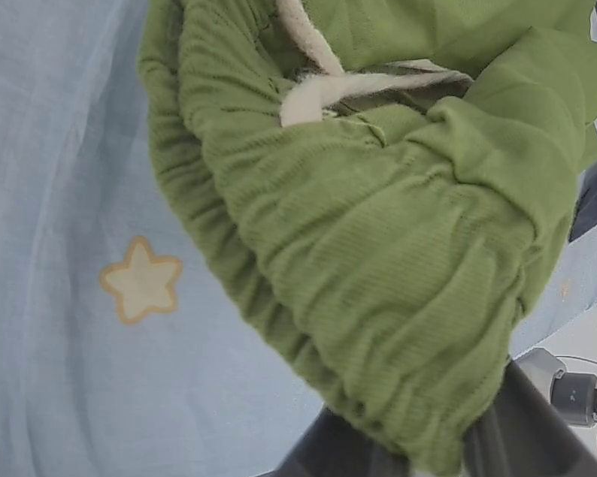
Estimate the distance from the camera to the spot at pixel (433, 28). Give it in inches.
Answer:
6.5
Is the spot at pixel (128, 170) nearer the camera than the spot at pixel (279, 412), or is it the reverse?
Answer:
spot at pixel (128, 170)
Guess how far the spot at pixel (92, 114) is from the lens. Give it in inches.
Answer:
5.4
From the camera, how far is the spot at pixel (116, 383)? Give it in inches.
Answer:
7.0
